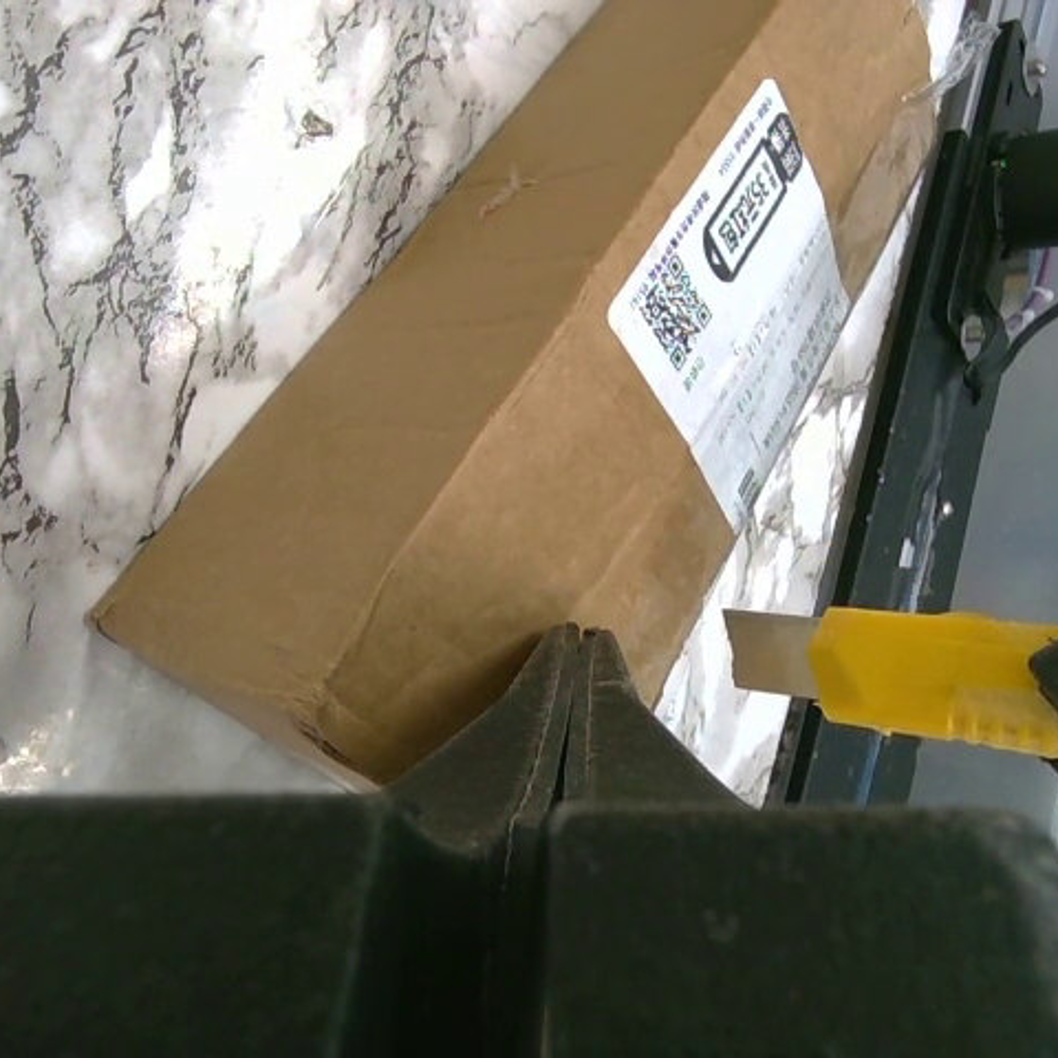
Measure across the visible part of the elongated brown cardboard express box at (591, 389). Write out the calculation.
True size: about 9.5 cm
Endpoints: (413, 239), (741, 516)
Apparent size = sqrt((741 - 413)^2 + (516 - 239)^2) = 429 px
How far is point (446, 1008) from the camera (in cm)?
5.2
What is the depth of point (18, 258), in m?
0.14
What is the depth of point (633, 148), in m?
0.17
